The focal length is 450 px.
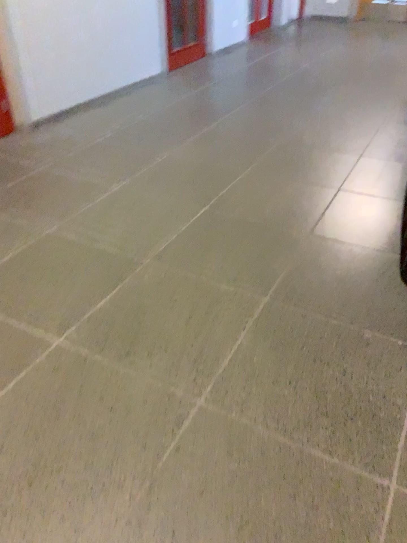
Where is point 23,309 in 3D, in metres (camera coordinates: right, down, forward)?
(-0.84, 0.21, 2.11)

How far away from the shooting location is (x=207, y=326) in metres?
2.02

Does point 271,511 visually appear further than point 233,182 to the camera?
No

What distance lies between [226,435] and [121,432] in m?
0.37

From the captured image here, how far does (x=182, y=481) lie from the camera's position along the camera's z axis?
4.69 ft

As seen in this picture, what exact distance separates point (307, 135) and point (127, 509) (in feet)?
11.4

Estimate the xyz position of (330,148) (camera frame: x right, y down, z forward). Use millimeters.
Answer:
(1069, -978, 3775)

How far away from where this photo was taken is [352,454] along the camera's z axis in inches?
59.3

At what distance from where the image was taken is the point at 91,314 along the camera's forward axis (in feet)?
6.84

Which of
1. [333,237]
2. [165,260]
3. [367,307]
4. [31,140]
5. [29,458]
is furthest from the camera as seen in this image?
[31,140]

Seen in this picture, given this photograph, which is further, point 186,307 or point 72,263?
point 72,263

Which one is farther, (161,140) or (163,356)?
(161,140)

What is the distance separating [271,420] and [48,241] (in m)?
1.64

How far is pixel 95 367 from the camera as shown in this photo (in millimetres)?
1824

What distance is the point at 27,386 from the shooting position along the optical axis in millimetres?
1747

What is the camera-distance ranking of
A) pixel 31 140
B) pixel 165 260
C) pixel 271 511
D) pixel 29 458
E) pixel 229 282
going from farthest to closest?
pixel 31 140, pixel 165 260, pixel 229 282, pixel 29 458, pixel 271 511

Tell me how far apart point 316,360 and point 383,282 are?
2.27 feet

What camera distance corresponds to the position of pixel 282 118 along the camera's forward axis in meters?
4.45

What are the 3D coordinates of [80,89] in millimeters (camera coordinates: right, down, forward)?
(-1238, -1789, 4582)

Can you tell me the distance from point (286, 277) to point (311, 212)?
74cm

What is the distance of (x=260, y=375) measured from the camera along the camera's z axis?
5.86 ft

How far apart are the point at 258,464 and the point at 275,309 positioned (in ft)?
2.59

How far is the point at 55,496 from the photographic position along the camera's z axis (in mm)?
1398
